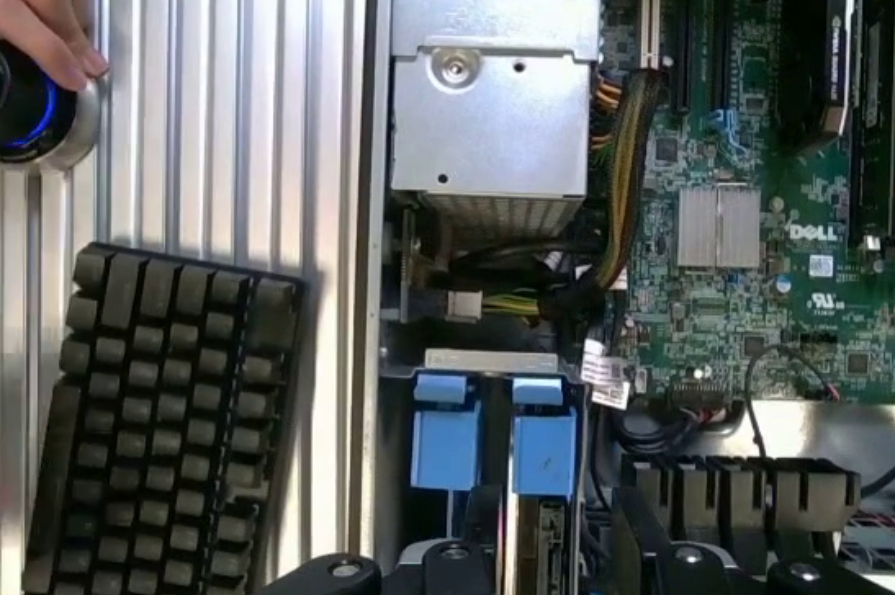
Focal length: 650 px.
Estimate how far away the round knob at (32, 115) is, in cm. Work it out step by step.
True size ≈ 5.2 cm
Edge pixels: (32, 62), (32, 161)
Size in the image = 161 - 62 = 99 px
Distance from the camera = focal length * true size / size in the image = 650 * 5.2 / 99 = 34.1 cm
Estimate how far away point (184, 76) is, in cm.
37.7
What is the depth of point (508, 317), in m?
0.30
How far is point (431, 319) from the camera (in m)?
0.26
